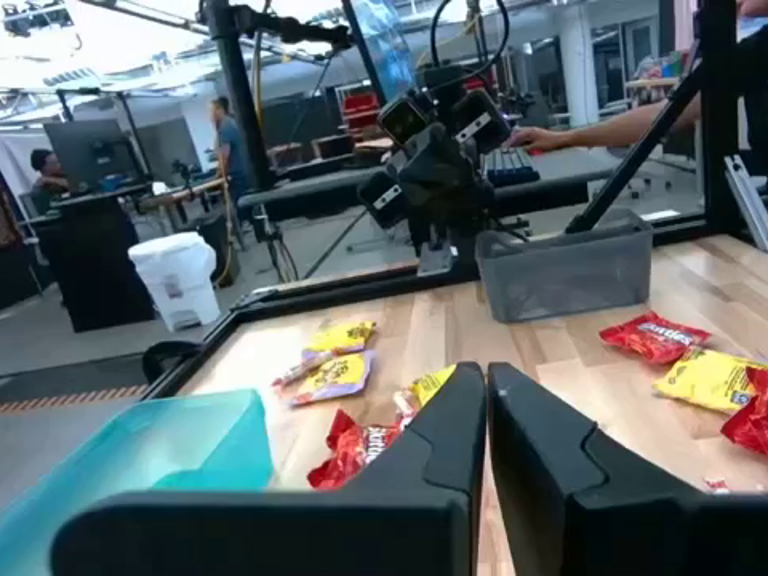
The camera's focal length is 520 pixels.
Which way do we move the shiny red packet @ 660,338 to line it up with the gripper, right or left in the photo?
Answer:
Left
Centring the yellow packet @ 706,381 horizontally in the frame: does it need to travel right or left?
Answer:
Left
